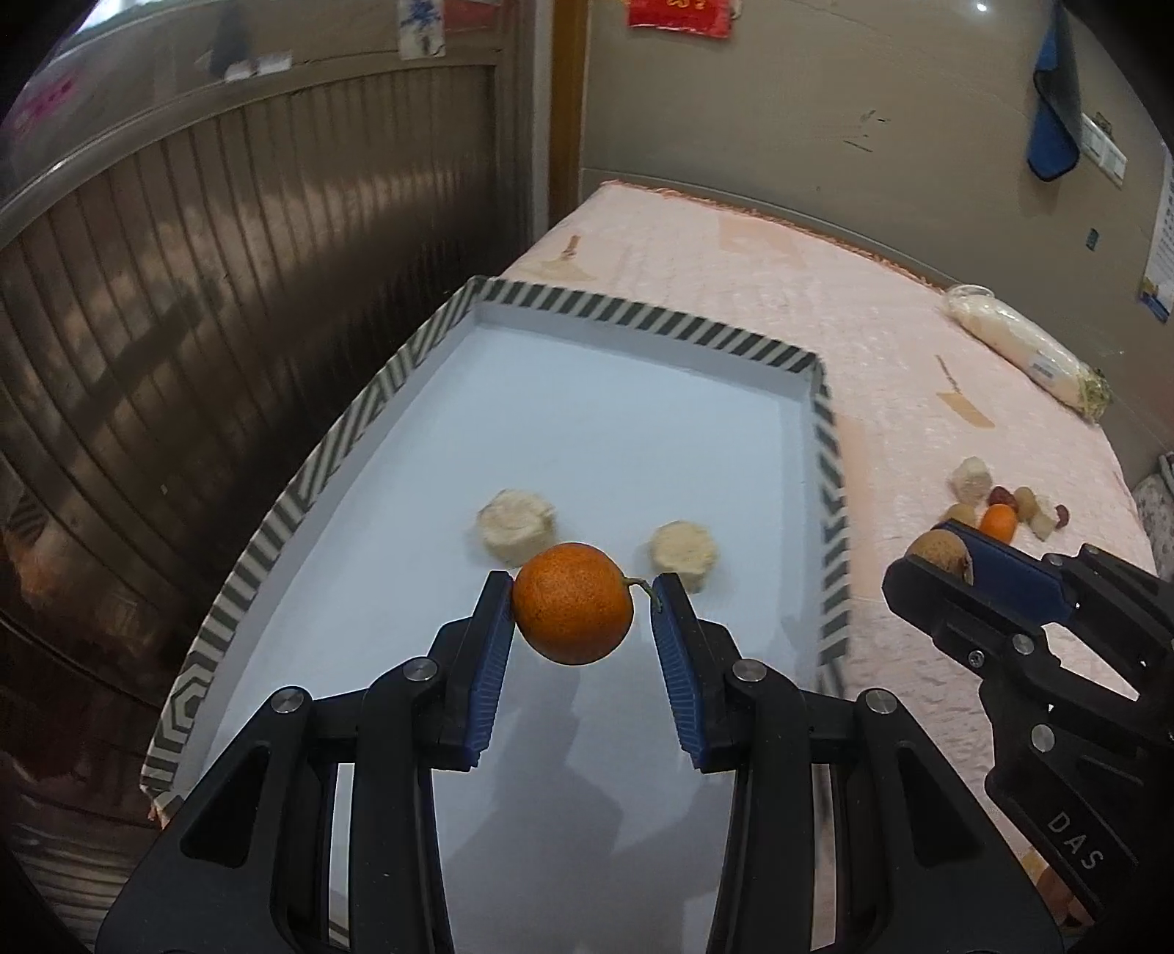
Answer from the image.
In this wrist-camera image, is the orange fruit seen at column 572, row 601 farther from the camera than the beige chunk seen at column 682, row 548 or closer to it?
closer
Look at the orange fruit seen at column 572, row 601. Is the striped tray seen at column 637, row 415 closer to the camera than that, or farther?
farther
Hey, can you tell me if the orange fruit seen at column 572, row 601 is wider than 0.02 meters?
Yes.
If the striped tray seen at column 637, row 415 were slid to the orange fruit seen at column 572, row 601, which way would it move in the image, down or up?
down
